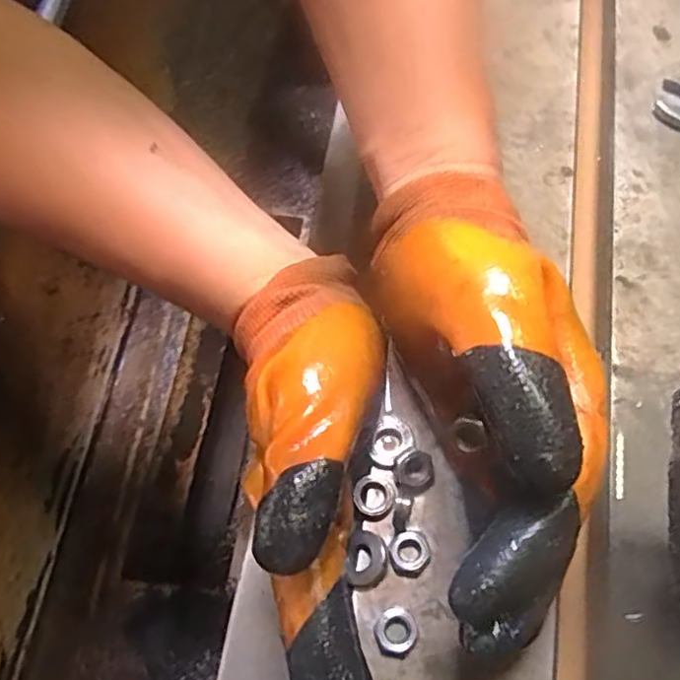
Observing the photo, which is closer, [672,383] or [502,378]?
[502,378]

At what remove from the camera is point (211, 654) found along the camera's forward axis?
71.3cm

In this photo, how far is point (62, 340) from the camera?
77.8 cm

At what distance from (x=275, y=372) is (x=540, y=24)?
29.6 centimetres

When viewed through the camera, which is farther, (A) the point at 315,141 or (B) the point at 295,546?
(A) the point at 315,141

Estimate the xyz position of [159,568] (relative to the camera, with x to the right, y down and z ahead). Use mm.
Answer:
(-215, 278, 771)

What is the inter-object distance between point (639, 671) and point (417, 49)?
267 millimetres

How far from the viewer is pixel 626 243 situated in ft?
1.063

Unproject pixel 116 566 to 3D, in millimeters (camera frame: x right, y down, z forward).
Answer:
(-267, 277, 779)

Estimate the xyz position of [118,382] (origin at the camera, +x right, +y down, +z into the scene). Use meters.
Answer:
(-0.286, 0.060, 0.862)

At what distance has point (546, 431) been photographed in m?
0.173

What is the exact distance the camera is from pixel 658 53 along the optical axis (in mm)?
375

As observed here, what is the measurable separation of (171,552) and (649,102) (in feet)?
2.278

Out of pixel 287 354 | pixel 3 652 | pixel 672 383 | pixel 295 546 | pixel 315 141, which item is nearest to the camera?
pixel 295 546

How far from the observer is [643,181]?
33.8cm

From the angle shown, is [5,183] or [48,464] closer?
[5,183]

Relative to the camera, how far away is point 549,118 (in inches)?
14.06

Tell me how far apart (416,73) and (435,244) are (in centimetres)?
7.8

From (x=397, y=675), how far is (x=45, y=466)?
62.6 cm

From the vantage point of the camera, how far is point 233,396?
3.472 feet

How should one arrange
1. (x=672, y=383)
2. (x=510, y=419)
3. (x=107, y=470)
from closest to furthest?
(x=510, y=419) → (x=672, y=383) → (x=107, y=470)

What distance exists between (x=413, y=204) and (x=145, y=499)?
686mm

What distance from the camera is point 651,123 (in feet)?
1.158
